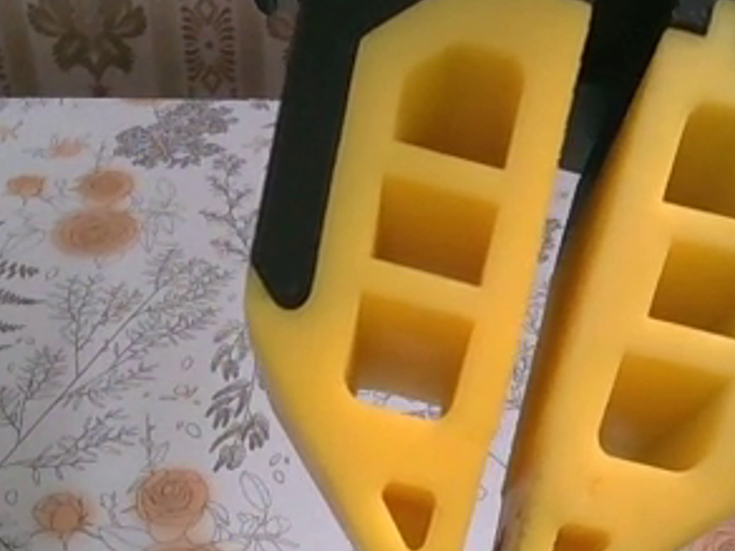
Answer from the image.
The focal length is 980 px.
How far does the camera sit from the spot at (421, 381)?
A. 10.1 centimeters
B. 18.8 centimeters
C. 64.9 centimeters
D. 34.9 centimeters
A
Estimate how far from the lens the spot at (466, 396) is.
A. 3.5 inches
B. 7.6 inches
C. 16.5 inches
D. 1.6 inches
A
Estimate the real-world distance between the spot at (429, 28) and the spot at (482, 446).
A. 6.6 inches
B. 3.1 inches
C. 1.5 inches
C
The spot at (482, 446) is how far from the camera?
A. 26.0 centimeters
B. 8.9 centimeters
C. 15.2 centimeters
B
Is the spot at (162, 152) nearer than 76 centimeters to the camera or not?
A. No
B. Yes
B
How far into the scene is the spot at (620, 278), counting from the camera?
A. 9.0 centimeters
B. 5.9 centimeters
A
